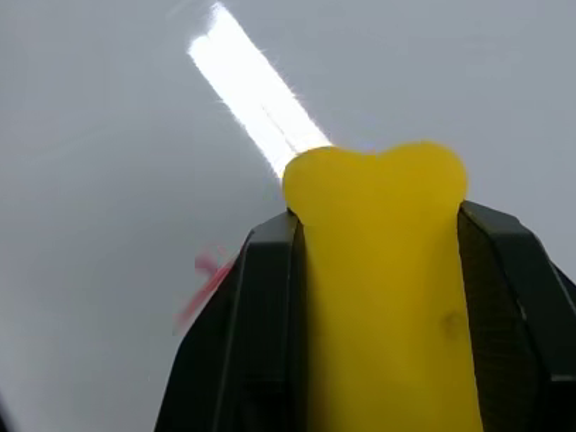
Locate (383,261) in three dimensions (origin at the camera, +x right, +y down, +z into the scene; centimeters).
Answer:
(1.6, 0.8, 9.3)

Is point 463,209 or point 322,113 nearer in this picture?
point 463,209

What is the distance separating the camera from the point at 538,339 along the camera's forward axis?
63mm

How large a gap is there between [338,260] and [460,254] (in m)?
0.021

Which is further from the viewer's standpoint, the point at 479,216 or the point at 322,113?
the point at 322,113

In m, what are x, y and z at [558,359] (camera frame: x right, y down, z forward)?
(0.031, 0.016, 0.062)

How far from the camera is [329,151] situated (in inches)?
4.13

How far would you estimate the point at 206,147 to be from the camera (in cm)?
15.4

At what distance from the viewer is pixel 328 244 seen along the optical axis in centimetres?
9.5

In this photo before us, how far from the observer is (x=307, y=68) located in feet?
0.515

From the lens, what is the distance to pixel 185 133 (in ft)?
0.508

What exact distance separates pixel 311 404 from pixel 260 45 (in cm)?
10.6

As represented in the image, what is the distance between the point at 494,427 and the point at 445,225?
0.112 feet

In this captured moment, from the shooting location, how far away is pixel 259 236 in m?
0.088

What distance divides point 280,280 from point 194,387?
0.057ft

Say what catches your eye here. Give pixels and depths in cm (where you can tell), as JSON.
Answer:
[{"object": "whiteboard", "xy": [473, 78]}, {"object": "eraser", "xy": [388, 304], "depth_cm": 9.0}]

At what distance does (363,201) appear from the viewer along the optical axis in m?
0.098

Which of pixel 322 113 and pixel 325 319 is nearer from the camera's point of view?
pixel 325 319
